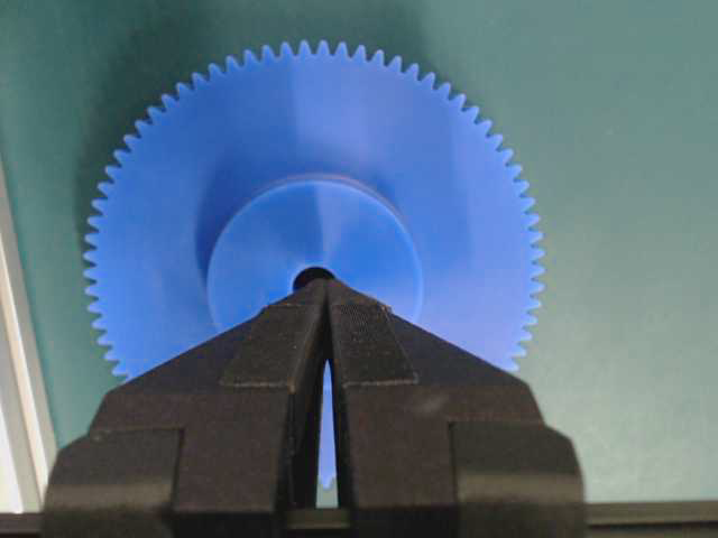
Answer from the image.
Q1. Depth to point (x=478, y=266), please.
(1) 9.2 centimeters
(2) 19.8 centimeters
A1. (2) 19.8 centimeters

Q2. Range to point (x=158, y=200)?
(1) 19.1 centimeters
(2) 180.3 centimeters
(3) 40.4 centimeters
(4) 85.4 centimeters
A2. (1) 19.1 centimeters

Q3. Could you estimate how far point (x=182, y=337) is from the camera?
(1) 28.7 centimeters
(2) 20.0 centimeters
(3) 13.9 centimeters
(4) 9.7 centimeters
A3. (2) 20.0 centimeters

